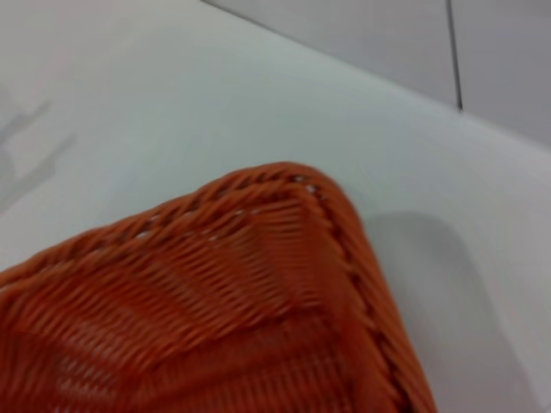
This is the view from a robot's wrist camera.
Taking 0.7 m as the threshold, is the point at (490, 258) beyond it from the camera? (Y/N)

N

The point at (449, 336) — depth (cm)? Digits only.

26.2

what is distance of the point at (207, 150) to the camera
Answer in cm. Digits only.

37.7

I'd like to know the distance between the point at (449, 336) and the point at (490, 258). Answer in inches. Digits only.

1.9

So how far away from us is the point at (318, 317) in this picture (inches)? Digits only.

11.0

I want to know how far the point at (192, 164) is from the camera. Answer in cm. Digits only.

37.4

